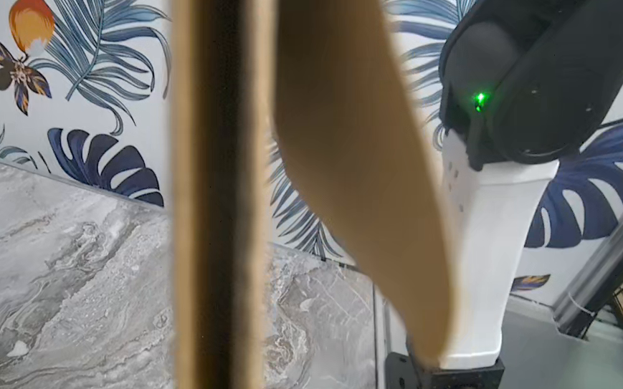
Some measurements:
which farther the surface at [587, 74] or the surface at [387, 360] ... the surface at [387, 360]
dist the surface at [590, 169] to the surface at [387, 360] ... 37 cm
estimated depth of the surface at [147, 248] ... 64 cm
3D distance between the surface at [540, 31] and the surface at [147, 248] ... 52 cm
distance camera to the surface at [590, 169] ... 73 cm
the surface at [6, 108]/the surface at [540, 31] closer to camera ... the surface at [540, 31]
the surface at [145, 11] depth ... 66 cm
